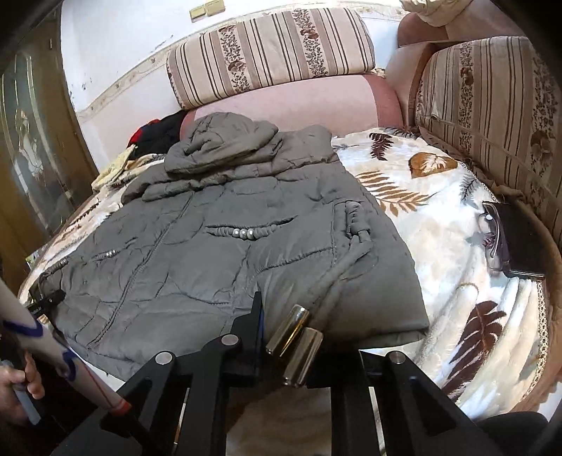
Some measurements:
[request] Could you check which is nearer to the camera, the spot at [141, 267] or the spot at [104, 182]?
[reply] The spot at [141, 267]
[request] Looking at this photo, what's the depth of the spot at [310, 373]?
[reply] 6.8 centimeters
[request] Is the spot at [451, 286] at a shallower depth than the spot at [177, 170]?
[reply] Yes
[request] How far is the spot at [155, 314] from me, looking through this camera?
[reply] 17.5 centimeters
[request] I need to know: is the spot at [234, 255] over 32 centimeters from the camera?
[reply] No
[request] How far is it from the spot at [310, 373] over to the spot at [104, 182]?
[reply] 116.3 centimeters
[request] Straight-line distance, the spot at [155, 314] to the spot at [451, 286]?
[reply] 28.7 centimeters
